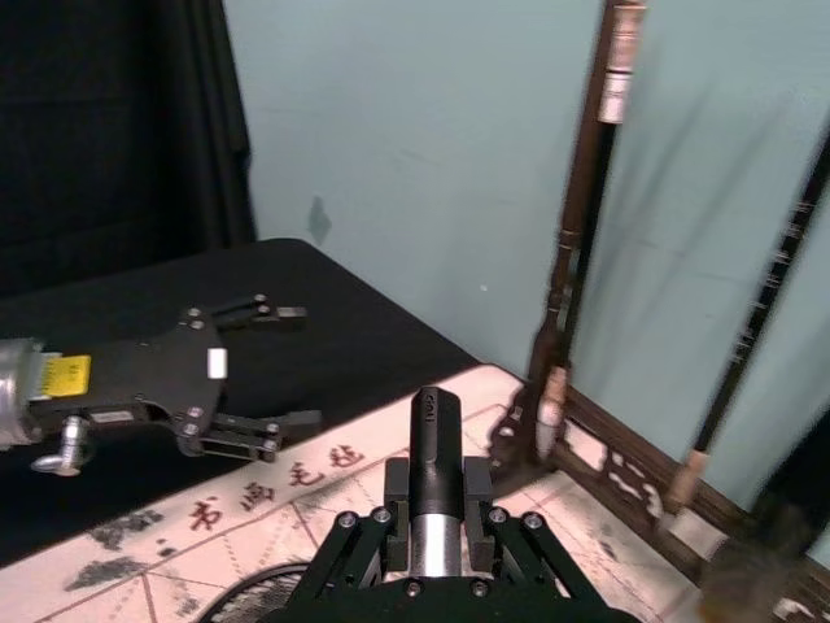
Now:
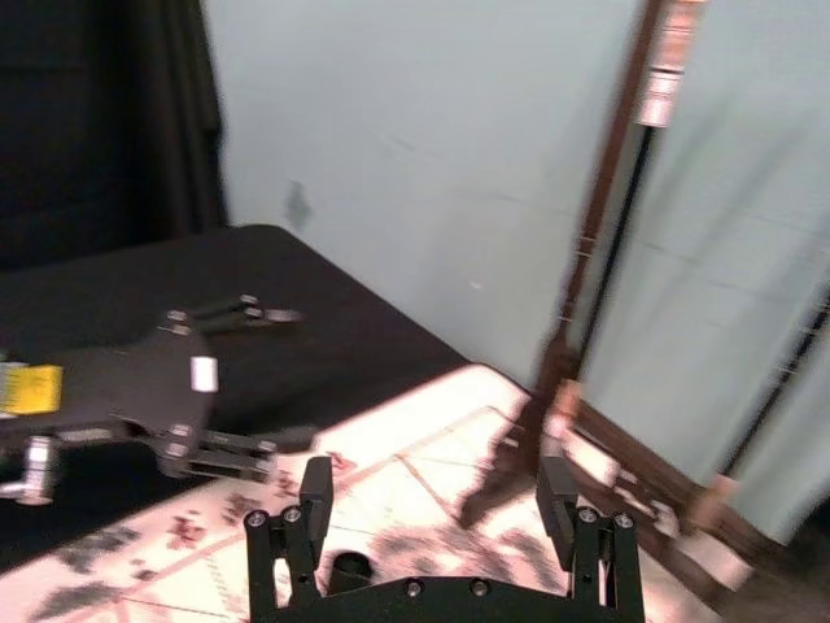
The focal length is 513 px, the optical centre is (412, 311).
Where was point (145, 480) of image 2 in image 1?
[171, 470]
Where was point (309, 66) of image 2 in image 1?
[325, 88]
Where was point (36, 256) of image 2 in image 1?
[81, 273]
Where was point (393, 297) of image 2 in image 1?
[407, 303]
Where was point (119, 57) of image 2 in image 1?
[155, 88]
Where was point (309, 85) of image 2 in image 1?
[326, 105]
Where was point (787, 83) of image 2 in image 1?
[757, 81]
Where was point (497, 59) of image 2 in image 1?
[493, 72]
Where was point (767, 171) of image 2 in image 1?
[744, 165]
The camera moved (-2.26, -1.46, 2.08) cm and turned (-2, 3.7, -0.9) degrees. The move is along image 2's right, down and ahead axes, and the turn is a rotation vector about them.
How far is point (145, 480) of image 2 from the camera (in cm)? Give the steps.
Same point in image 1: (171, 470)
Lens distortion: small
Without the rotation = (171, 470) rotated by (2, -3.7, 0.9) degrees = (130, 451)
Disparity in y = 451 − 480 = -29 px
Pixels from centre = 451 − 311 = 140 px
Depth = (focal length × move down − pixels from centre × move ahead) ÷ disparity = (513 × (-1.46) − 140 × 2.08) ÷ (-29) = (-748.98 − 291.2) ÷ (-29) = -1040.18 ÷ (-29) = 35.9 cm
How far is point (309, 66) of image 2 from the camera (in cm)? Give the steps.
Same point in image 1: (325, 88)
Lens distortion: small
Without the rotation = (325, 88) rotated by (2, -3.7, 0.9) degrees = (293, 62)
Disparity in x = 293 − 309 = -16 px
Pixels from centre = 293 − 412 = -119 px
Depth = (focal length × move right − pixels from centre × move ahead) ÷ disparity = (513 × (-2.26) − (-119) × 2.08) ÷ (-16) = (-1159.38 − (-247.52)) ÷ (-16) = -911.86 ÷ (-16) = 57.0 cm
